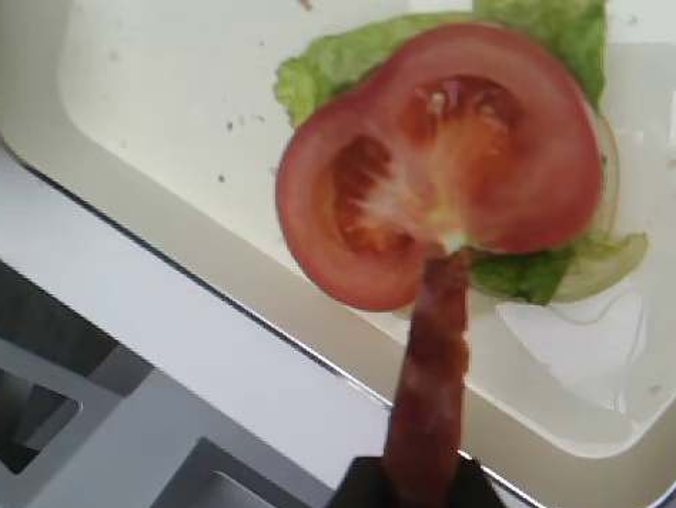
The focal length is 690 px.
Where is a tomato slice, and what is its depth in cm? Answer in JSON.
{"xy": [464, 143], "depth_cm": 17.9}
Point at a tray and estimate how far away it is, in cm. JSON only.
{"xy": [137, 103], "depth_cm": 24.0}
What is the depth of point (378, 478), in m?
0.11
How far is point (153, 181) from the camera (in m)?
0.25
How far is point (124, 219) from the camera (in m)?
0.23
